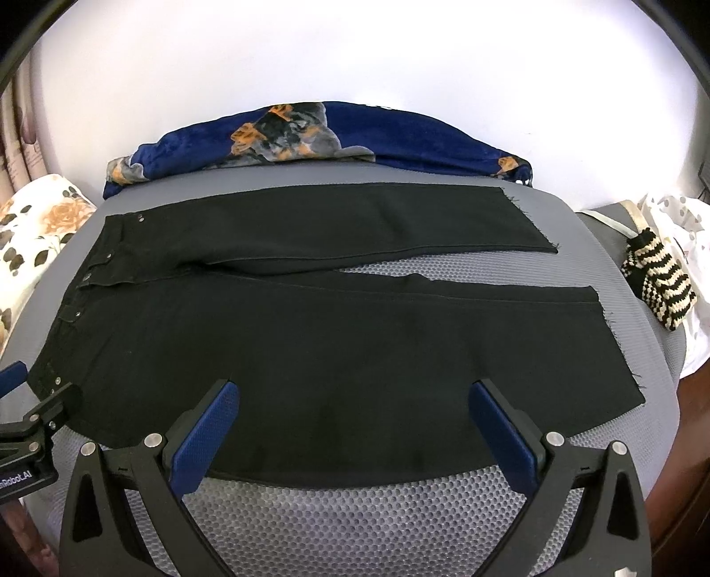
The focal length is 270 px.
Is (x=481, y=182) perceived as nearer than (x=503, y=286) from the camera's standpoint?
No

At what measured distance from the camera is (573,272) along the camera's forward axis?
0.32 meters

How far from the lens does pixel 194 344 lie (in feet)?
0.70

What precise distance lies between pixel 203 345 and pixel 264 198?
0.26m

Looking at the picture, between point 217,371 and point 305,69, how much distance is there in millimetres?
575

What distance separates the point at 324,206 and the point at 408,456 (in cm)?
32.4

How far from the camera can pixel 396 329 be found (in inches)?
9.38

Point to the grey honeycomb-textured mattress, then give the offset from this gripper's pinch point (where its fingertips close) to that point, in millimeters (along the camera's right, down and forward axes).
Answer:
(355, 511), offset (0, 102, 13)

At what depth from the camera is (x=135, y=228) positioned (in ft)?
1.09

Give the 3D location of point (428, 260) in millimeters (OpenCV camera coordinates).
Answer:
(87, -47, 309)

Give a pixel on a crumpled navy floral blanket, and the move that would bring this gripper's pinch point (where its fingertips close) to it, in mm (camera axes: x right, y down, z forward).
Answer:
[311,133], offset (-81, -348, 308)

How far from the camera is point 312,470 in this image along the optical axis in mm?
159

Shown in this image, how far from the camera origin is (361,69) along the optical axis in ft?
1.34

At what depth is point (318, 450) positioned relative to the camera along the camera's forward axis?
16.9 cm

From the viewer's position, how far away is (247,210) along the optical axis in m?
0.36

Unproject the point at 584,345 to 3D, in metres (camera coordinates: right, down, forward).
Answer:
(0.268, 0.051, 0.231)

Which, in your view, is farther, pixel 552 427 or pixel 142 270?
pixel 142 270

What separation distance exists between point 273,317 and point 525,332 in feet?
0.82

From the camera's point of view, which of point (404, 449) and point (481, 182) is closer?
point (404, 449)
